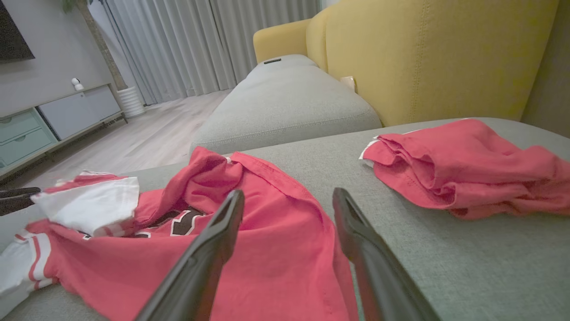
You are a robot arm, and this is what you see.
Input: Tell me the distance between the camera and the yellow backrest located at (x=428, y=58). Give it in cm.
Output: ~45.2 cm
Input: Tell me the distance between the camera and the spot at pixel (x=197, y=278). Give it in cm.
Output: ~6.4 cm
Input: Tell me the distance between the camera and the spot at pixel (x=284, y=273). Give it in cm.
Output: ~16.0 cm
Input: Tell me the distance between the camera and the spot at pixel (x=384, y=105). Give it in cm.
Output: ~60.9 cm
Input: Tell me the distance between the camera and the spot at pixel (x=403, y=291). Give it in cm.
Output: ~6.0 cm
